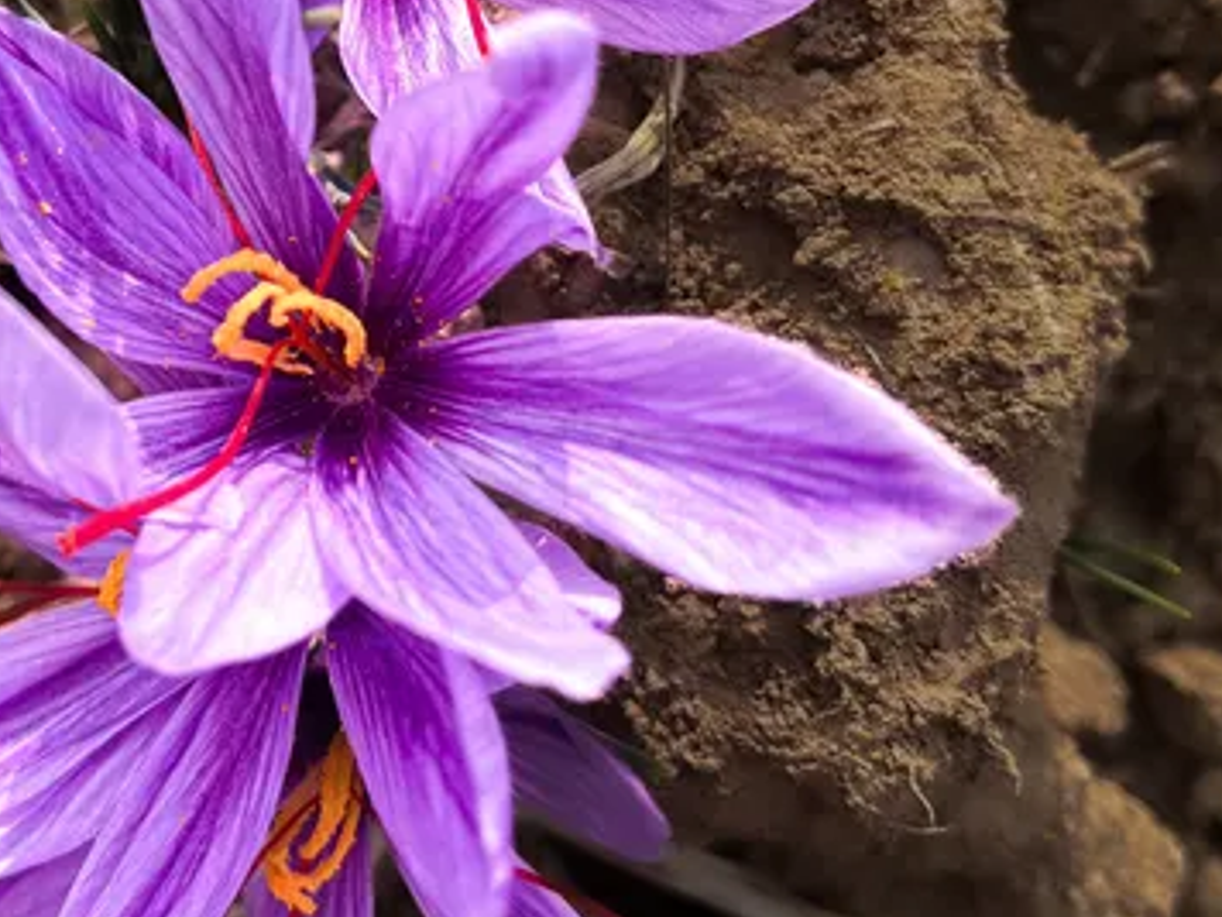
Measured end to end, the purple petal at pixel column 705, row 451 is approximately 1.3 in.
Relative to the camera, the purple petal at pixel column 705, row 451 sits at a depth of 5.0 in.
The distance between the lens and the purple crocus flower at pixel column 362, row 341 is 5.4 in.
